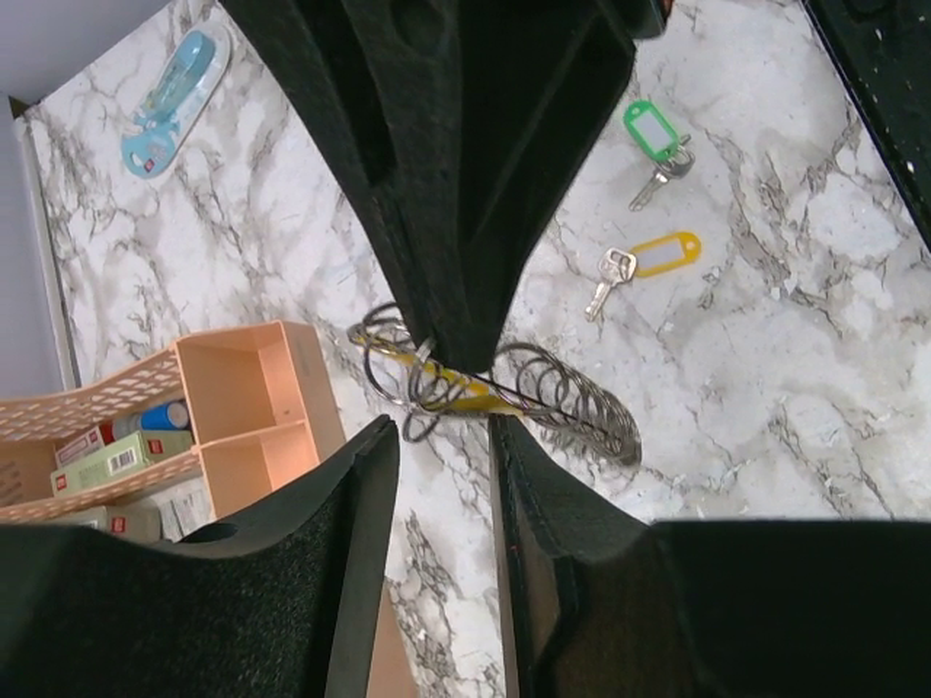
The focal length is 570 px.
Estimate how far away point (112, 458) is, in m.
0.47
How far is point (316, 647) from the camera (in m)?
0.07
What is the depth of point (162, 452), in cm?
47.9
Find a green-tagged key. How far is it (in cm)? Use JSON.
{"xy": [655, 134], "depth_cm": 39.0}
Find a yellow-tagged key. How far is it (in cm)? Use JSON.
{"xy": [666, 253], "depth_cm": 38.5}
